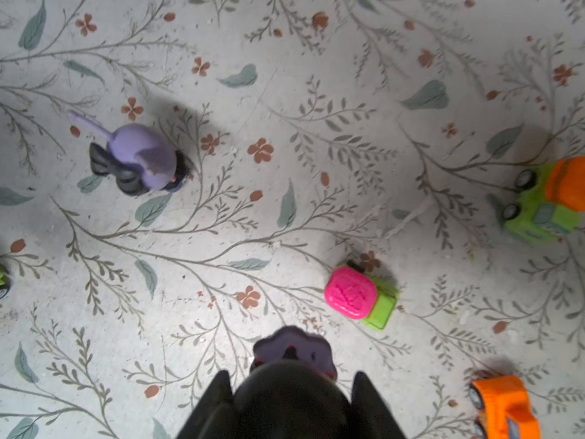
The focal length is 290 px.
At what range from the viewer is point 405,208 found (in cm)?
20.4

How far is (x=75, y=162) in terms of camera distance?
0.203m

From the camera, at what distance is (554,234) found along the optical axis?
0.605 ft

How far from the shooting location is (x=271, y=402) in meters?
0.074

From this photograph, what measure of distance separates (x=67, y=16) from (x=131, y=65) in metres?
0.054

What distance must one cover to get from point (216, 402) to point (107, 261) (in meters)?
0.166

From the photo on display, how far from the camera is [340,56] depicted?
203mm

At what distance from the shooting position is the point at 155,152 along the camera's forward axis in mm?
158

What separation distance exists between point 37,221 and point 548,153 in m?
0.361

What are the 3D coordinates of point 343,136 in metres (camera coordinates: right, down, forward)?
(0.035, -0.054, 0.203)

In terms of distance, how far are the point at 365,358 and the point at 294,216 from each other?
10.7 cm

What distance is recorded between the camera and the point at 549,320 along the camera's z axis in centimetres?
20.5

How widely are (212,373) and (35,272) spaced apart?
0.458ft

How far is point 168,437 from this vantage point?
204mm

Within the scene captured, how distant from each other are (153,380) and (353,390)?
17.4cm

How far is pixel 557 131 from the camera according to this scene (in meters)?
0.204

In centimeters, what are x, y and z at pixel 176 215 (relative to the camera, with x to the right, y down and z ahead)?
(-8.1, -0.2, 20.3)

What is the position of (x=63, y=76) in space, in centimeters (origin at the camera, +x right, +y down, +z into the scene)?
(-15.9, -9.3, 20.2)
